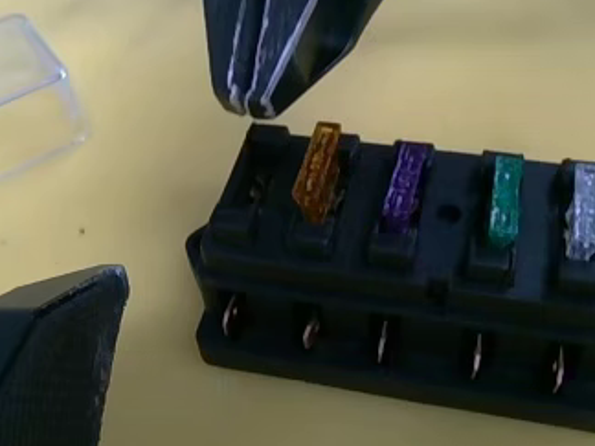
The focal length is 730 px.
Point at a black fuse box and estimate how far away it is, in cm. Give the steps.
Location: (425, 314)
Endpoints: (416, 400), (445, 151)
Apparent size = √((445 − 416)² + (400 − 151)²) = 251 px
Real size ≈ 5.1 cm
Distance from the camera = focal length × real size / apparent size = 730 × 5.1 / 251 = 14.8 cm
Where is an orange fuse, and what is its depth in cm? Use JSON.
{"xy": [314, 188], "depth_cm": 14.1}
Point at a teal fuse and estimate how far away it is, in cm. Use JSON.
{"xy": [507, 167], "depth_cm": 14.3}
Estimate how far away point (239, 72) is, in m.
0.091
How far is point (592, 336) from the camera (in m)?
0.130
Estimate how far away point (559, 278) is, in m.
0.128
